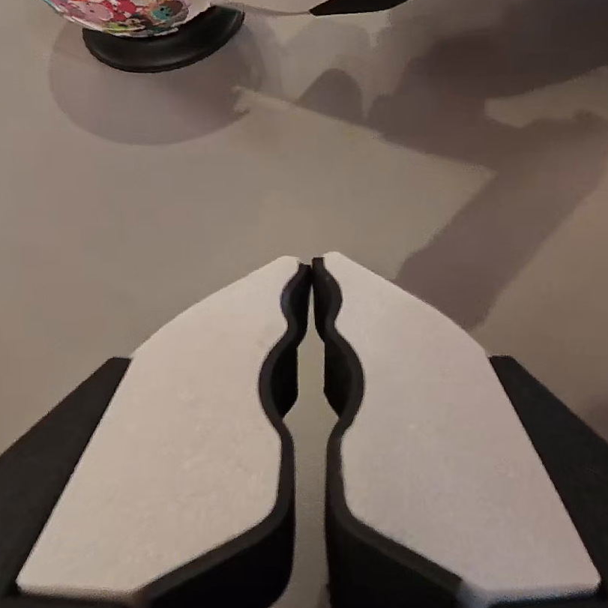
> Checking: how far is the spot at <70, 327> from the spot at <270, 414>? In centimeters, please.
18.8 cm
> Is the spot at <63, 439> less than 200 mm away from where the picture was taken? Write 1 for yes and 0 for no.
1
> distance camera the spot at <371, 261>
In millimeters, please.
250 mm
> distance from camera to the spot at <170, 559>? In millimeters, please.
66 mm
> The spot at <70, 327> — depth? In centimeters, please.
25.0 cm
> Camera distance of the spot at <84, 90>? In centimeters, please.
32.0 cm
